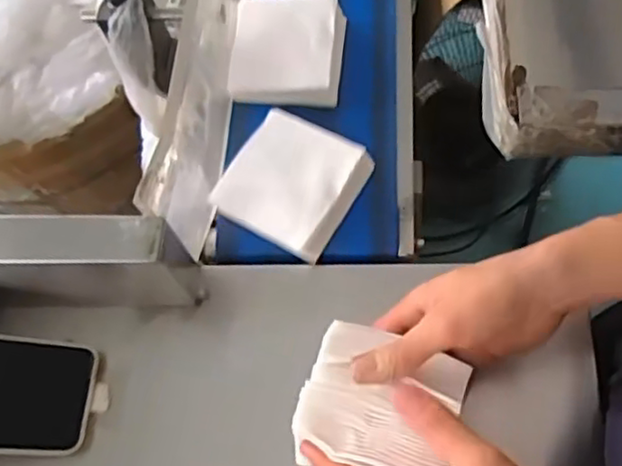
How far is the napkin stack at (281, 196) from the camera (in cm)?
53.6
